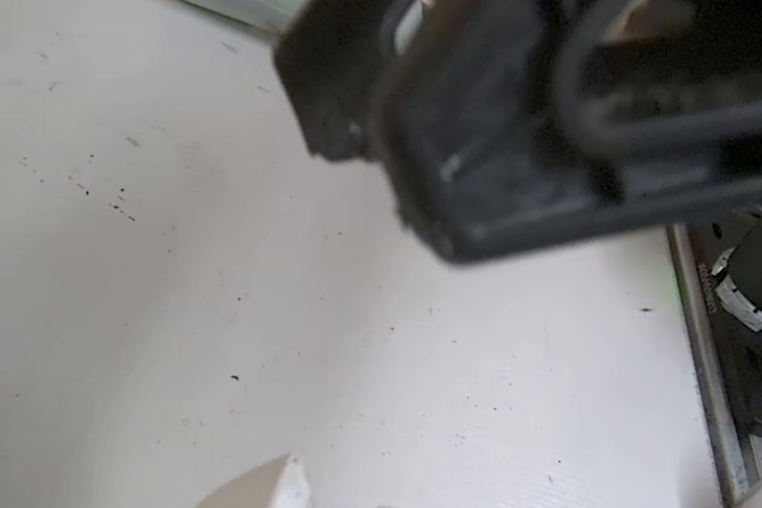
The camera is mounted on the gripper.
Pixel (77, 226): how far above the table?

0.000 metres

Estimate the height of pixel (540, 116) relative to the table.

0.227 metres

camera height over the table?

0.254 metres

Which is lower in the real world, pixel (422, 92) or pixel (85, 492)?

pixel (85, 492)

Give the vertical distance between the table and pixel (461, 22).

0.232 metres

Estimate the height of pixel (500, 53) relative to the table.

0.230 metres

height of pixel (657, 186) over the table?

0.223 metres

